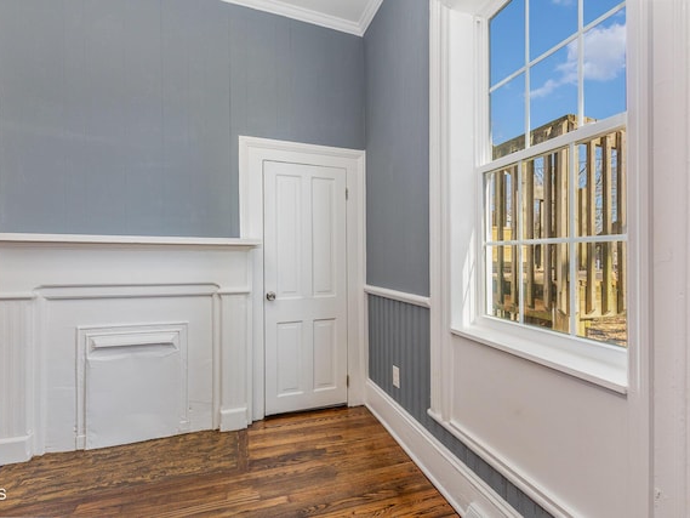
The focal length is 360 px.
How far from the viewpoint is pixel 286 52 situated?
105 inches

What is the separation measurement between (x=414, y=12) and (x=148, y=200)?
1986 millimetres

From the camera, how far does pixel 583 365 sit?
3.78 ft

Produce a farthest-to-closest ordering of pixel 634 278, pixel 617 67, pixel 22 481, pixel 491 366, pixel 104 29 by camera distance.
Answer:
1. pixel 104 29
2. pixel 22 481
3. pixel 491 366
4. pixel 617 67
5. pixel 634 278

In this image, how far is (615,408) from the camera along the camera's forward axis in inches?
40.1

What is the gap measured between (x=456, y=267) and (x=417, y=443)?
1.05 m

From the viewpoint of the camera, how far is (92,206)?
228cm

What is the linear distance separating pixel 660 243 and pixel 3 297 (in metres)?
2.96

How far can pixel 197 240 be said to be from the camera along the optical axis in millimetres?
2350

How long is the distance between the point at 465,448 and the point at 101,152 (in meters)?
2.66

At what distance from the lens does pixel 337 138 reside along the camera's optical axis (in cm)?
278

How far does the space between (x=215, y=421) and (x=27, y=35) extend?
8.58 feet

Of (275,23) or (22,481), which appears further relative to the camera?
(275,23)

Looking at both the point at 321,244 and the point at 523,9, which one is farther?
the point at 321,244

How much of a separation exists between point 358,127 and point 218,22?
1.19m

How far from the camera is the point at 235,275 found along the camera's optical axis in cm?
249

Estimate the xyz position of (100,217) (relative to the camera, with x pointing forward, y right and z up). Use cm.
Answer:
(229, -152, 26)

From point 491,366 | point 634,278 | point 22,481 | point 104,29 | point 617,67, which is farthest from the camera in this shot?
point 104,29

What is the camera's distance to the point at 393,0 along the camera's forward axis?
91.2 inches

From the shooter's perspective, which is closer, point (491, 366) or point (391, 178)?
point (491, 366)

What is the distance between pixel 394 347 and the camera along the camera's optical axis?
236cm

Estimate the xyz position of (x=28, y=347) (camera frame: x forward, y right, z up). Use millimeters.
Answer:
(2134, -1818, -509)

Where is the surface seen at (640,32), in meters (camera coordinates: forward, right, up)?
(0.92, 0.76, 0.59)
